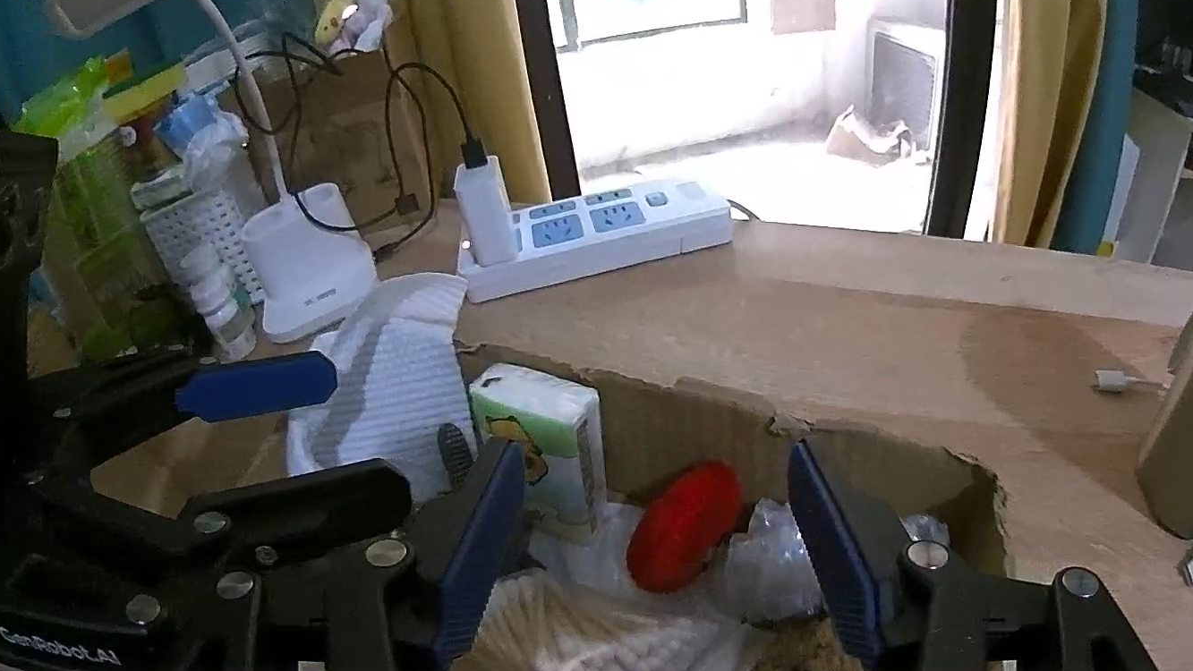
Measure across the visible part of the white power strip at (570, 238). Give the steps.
Real size ~ 18.6 cm
Edge pixels: (457, 266), (726, 201)
Size in pixels = sqrt((726 - 457)**2 + (266 - 201)**2) = 277 px
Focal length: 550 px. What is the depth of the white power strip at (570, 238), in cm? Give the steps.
Distance = focal length * real size / size in pixels = 550 * 18.6 / 277 = 36.9 cm
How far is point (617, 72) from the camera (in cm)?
209.5
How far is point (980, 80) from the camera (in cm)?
91.1
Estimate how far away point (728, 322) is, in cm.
31.6
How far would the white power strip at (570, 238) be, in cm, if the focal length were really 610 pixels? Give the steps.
Distance = focal length * real size / size in pixels = 610 * 18.6 / 277 = 41.0 cm
